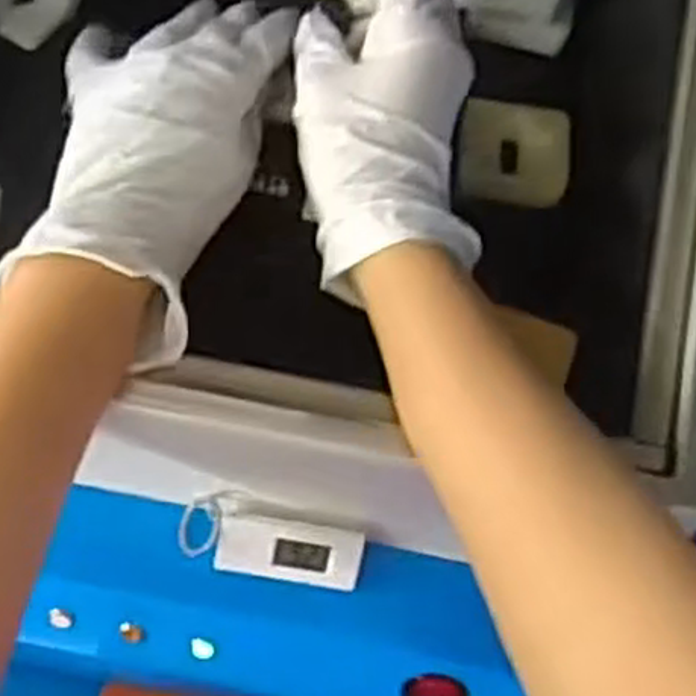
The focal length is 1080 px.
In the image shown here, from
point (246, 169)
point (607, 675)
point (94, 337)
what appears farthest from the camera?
point (246, 169)

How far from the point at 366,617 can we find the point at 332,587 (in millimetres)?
21

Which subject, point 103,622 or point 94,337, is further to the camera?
point 103,622

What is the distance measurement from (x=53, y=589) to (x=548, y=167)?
289 mm

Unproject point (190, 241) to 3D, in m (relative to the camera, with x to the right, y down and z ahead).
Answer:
(-0.060, -0.040, 0.409)

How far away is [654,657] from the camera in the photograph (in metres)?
0.297

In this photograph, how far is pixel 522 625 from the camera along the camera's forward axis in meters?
0.331

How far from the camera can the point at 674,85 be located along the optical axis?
17.89 inches

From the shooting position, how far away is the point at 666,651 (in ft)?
0.973

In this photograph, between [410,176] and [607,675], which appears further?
[410,176]

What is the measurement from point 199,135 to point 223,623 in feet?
0.639

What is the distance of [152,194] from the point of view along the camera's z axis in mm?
395

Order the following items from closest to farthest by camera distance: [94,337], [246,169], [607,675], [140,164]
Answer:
[607,675] < [94,337] < [140,164] < [246,169]

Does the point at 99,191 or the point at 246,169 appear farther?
the point at 246,169

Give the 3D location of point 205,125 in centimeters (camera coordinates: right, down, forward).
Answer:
(-5.6, -8.6, 42.1)

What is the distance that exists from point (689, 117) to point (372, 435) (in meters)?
0.175

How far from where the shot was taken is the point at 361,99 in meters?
0.422

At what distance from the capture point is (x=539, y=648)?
32.4cm

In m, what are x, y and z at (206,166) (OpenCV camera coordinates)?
(-0.055, -0.070, 0.419)

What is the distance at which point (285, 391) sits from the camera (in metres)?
0.399

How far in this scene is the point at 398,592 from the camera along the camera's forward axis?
17.36 inches

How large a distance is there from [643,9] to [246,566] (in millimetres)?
287

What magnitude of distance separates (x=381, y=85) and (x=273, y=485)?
160mm
